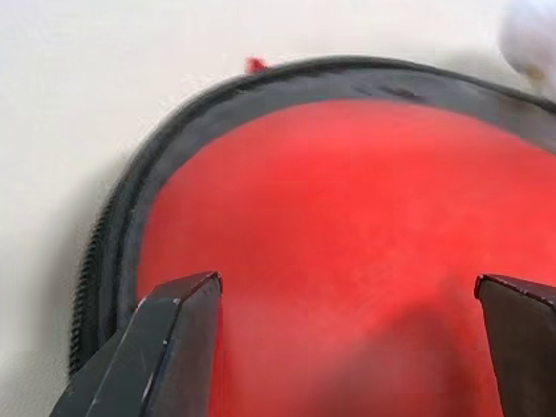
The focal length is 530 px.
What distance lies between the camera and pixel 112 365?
66 mm

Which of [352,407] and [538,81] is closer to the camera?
[352,407]

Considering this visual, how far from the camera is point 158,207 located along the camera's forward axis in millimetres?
122

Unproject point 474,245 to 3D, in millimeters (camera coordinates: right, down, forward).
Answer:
(50, 9, 130)

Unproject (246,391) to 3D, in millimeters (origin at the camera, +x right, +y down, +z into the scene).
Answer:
(-6, 34, 95)

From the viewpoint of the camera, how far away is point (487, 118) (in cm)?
17.7

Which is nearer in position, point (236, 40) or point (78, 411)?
point (78, 411)

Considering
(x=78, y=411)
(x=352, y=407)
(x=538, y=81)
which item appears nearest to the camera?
(x=78, y=411)

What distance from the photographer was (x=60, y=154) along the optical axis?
15.4 centimetres

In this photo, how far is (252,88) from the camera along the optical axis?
0.508ft

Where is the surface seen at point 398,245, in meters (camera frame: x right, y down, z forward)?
(0.029, 0.009, 0.126)

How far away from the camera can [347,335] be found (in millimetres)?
107

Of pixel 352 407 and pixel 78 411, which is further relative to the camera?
pixel 352 407

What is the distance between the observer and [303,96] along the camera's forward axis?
162 mm

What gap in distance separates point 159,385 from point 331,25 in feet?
0.676

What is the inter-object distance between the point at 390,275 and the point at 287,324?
0.028 m

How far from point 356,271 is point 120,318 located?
52 millimetres

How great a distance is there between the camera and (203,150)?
0.454ft

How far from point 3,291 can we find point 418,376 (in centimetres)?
9.3

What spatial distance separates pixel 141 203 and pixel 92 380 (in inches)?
2.29

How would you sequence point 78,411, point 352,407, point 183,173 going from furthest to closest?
1. point 183,173
2. point 352,407
3. point 78,411

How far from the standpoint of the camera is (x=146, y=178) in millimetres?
123

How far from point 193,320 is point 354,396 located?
3.8 centimetres
